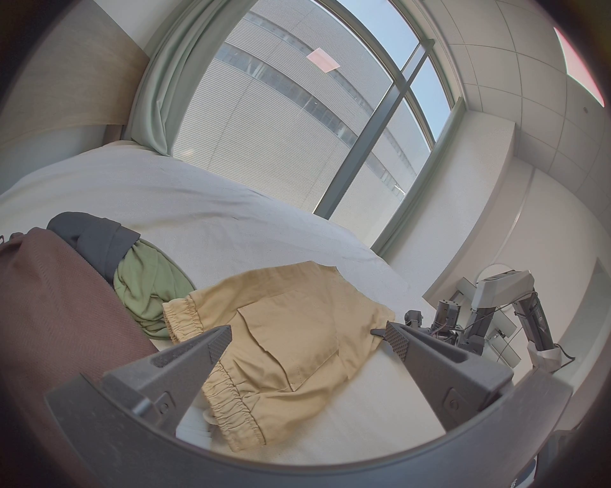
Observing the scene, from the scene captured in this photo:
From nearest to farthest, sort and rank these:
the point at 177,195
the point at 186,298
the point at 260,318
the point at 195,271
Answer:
the point at 186,298 < the point at 260,318 < the point at 195,271 < the point at 177,195

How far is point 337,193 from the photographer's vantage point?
137.3 centimetres

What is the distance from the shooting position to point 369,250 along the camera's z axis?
1.287 metres

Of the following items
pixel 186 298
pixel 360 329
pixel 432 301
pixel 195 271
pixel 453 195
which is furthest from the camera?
pixel 432 301

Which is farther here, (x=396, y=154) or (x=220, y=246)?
(x=396, y=154)

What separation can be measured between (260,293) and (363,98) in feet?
5.507

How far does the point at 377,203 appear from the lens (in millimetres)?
1709

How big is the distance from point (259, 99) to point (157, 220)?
41.00 inches

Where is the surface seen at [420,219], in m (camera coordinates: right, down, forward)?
(1.406, -0.318, 1.737)

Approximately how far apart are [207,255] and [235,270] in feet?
0.198

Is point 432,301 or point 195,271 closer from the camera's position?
point 195,271

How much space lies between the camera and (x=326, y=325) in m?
0.241

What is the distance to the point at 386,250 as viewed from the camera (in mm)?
1965

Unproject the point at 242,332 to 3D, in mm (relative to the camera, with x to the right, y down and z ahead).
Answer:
(-73, 101, 170)

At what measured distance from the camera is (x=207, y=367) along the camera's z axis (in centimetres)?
6.1

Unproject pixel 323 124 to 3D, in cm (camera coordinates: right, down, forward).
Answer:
(14.2, -93.7, 109.3)

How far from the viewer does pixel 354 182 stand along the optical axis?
1.430m

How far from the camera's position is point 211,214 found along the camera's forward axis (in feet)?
1.388

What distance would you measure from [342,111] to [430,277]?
190.5cm

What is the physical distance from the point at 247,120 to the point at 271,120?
16.6 cm

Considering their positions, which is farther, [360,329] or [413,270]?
[413,270]

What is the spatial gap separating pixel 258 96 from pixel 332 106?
57.2 centimetres

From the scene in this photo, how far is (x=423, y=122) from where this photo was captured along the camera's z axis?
4.492ft
